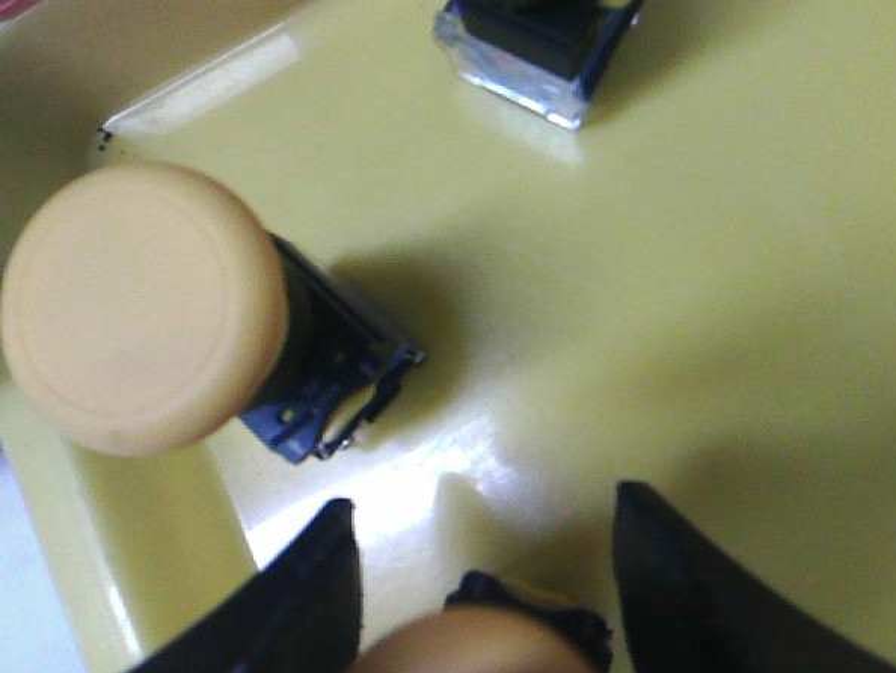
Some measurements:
### To measure how far the yellow button seen at x=145, y=310 is from the gripper, holding the tape's zero end at the gripper, which way would the tape run as seen from the camera, left or right?
left

### Would a sideways shift to the camera's left take the gripper away from or toward the yellow button seen at x=145, y=310?
toward

